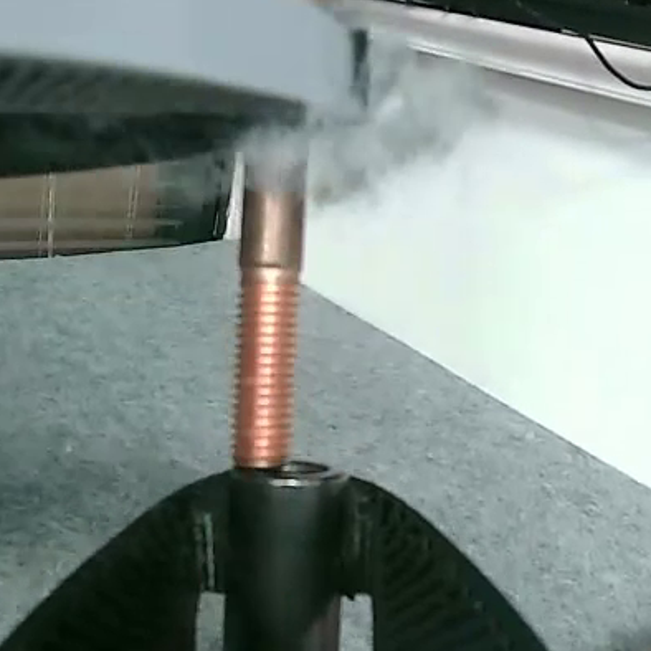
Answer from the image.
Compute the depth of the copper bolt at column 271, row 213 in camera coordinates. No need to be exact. About 126 millimetres from the camera.
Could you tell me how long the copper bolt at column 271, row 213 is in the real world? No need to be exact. It's about 46 millimetres long.
